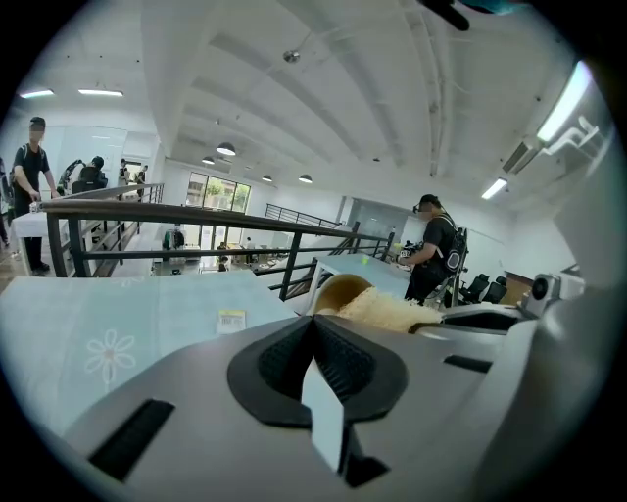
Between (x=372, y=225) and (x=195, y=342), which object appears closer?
(x=195, y=342)

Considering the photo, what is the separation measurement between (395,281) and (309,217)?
5289mm

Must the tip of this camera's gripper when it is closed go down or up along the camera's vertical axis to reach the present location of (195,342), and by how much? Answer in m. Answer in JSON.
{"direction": "down", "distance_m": 0.195}

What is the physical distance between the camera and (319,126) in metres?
3.509

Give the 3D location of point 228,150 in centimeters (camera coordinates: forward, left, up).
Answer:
(288.4, 194.3, 225.6)

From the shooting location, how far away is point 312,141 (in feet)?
14.462

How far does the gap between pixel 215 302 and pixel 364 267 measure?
1.338 meters

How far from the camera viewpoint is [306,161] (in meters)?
5.954

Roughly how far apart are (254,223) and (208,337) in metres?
0.670

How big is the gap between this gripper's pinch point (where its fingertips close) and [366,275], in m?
1.228

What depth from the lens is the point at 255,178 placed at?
600.7 cm

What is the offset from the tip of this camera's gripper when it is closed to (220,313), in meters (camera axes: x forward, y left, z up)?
(0.297, 0.296, -0.164)

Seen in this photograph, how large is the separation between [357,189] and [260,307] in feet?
17.592

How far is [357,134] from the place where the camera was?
3477 millimetres

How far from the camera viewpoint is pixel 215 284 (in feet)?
1.746

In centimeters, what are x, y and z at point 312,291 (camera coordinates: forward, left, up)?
(136.8, -1.1, -44.0)

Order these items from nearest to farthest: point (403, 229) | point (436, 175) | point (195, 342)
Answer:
point (195, 342) → point (436, 175) → point (403, 229)

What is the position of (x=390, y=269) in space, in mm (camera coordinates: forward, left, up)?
(1609, -939, -279)

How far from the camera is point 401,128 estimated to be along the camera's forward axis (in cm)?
254.0

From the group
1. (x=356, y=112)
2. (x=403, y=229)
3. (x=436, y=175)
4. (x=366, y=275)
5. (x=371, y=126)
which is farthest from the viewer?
(x=403, y=229)

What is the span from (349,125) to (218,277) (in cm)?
440.3

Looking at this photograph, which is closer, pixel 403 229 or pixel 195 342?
pixel 195 342

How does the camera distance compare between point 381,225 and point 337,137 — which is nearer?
point 337,137

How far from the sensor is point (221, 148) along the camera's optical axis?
109.48 inches

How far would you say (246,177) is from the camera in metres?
5.764

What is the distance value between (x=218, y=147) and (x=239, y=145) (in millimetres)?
2727

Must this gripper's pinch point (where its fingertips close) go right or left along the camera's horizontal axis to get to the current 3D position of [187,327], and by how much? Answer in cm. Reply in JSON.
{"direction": "left", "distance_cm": 34.9}
